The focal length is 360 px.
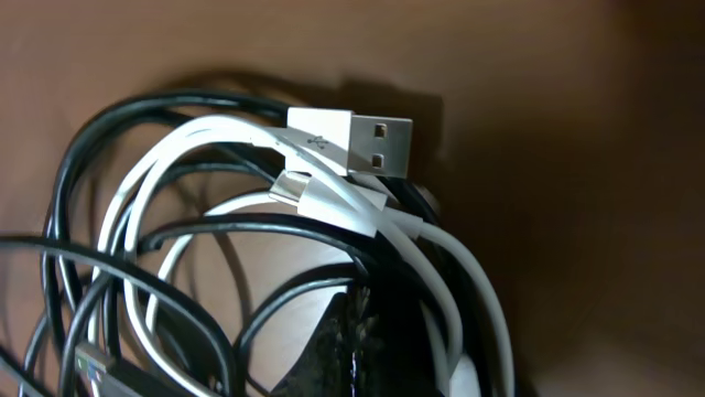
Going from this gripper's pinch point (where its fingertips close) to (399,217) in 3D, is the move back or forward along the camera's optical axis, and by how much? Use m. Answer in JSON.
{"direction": "back", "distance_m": 0.018}

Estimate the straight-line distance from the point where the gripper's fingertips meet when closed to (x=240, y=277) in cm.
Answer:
3.7

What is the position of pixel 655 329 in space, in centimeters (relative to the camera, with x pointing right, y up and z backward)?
(6.4, -2.7, -7.4)

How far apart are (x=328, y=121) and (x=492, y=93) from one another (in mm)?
36

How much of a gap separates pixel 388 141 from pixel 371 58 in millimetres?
20

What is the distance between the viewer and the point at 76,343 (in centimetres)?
11.2

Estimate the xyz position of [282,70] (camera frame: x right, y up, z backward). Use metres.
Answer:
(-0.017, 0.033, -0.091)

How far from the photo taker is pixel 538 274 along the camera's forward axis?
0.261 feet

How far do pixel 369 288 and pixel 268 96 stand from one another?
0.055 metres

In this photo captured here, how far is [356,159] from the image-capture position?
7.8 centimetres

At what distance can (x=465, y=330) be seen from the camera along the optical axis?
82mm

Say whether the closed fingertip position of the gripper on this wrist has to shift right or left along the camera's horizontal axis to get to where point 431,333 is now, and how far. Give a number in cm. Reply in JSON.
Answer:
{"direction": "right", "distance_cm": 1.9}

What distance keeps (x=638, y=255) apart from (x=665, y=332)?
0.057ft

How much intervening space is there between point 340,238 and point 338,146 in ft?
0.067

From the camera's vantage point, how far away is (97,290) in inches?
4.36

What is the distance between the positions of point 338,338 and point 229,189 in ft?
0.179

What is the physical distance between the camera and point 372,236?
0.253ft

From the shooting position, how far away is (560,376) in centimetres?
8.2

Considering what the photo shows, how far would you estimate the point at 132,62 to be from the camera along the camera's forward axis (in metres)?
0.108

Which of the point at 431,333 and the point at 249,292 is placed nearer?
the point at 431,333

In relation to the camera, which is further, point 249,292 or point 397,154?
point 249,292

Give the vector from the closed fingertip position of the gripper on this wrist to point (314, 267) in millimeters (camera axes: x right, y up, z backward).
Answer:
(-9, 16, -1)

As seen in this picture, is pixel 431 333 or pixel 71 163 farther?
pixel 71 163

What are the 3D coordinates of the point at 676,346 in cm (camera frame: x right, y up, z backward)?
(6.7, -3.1, -7.3)

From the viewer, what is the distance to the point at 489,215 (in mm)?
81
